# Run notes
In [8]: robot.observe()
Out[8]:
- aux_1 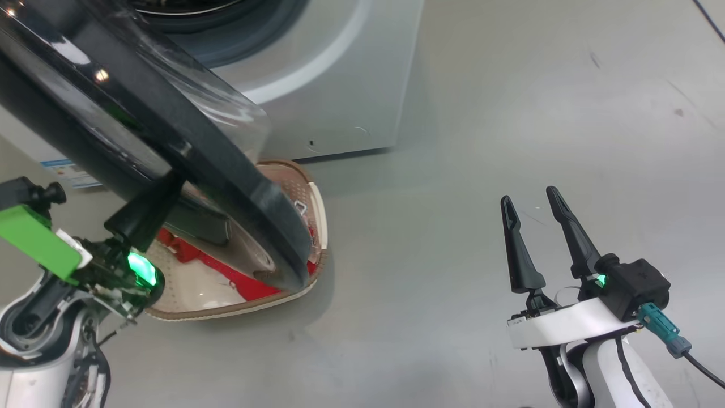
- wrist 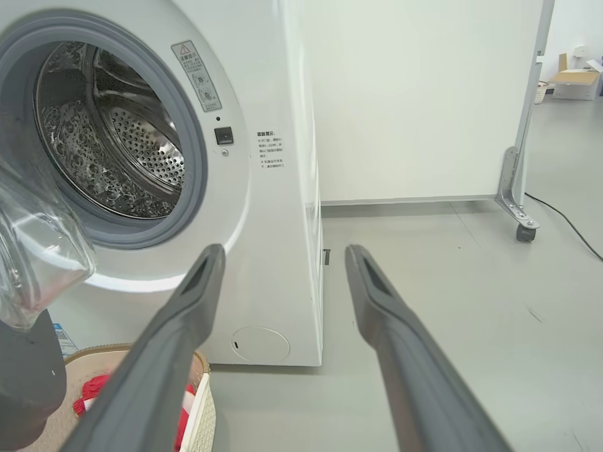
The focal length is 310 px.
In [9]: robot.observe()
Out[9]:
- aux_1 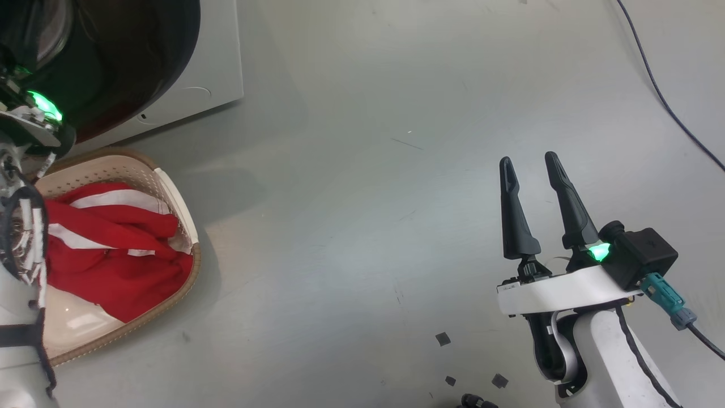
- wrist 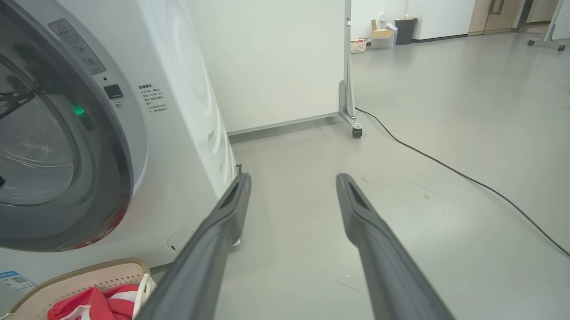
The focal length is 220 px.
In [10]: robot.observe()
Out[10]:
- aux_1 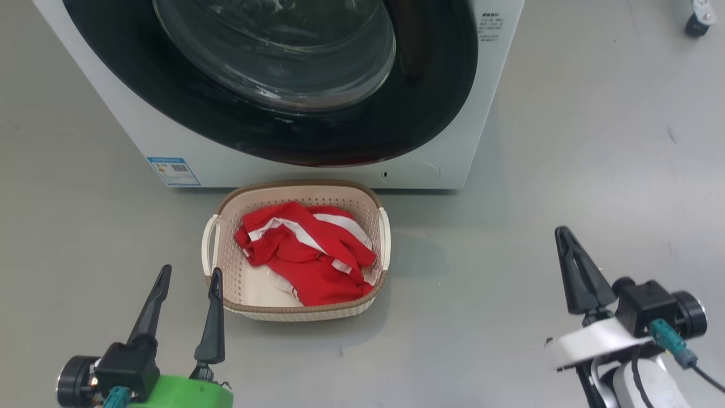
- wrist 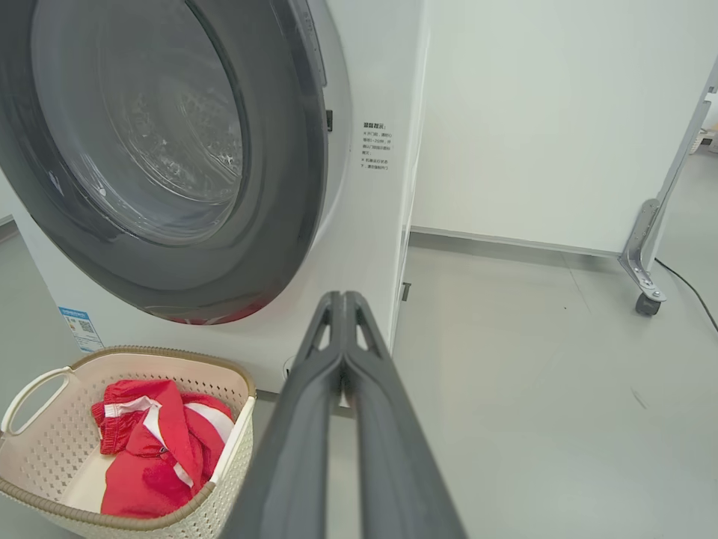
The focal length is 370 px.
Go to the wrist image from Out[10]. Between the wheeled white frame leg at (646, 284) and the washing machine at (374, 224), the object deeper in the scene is the wheeled white frame leg.
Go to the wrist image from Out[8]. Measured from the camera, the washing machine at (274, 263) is 45 centimetres away.
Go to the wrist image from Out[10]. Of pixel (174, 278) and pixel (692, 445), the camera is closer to pixel (174, 278).
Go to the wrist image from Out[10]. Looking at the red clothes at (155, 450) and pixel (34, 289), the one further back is pixel (34, 289).
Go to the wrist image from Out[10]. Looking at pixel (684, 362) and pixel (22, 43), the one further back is pixel (684, 362).
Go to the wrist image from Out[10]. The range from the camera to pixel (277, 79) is 30 centimetres.
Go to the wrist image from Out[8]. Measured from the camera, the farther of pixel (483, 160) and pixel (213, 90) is pixel (483, 160).
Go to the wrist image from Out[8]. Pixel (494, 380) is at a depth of 55 centimetres.
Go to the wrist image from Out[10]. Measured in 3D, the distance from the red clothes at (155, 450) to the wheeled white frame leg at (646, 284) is 106 centimetres.
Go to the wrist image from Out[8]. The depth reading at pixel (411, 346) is 7 centimetres.
